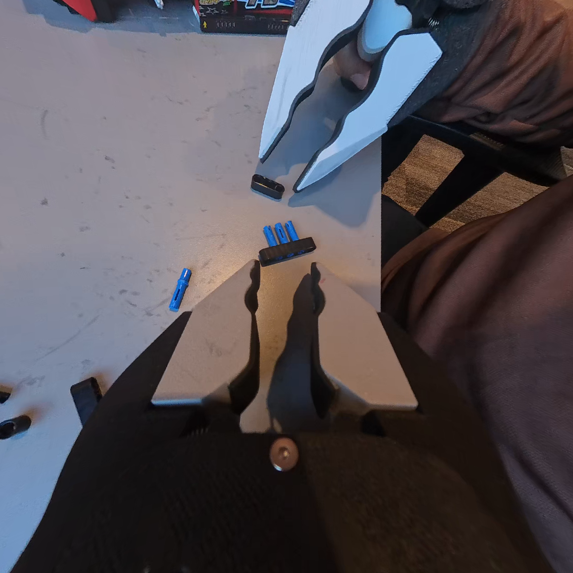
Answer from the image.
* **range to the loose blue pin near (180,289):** 13 centimeters
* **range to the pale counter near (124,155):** 15 centimeters
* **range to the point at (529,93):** 23 centimeters
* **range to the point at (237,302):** 10 centimeters
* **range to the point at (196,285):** 14 centimeters
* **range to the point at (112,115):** 16 centimeters
